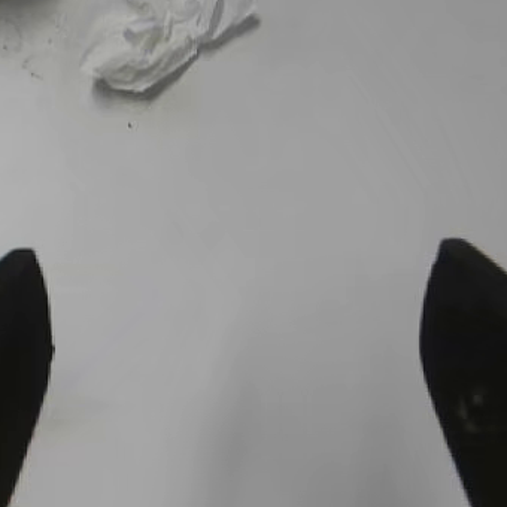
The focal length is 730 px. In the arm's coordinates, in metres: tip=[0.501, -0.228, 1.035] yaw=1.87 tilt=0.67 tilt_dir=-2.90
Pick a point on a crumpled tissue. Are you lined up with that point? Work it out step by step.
Crumpled tissue: pixel (170, 29)
Where the gripper would land if lowered vertically: (209, 325)
Error right in the picture ≈ -0.021 m
Error up in the picture ≈ 0.152 m
Picture right, in the arm's axes = (cos(yaw), sin(yaw)) = (cos(1.87), sin(1.87)) = (-0.295, 0.956)
Picture up, in the arm's axes = (-sin(yaw), cos(yaw)) = (-0.956, -0.295)
Move = error right · picture right + error up · picture up = -0.021 · (-0.295, 0.956) + 0.152 · (-0.956, -0.295) = (-0.139, -0.065) m
New position = tip + move = (0.501, -0.228) + (-0.139, -0.065) = (0.362, -0.293) m
Length of the move = √((-0.139)² + (-0.065)²) = 0.153 m
Lined up (within 0.02 m)? 0.153 ≥ 0.02, so no
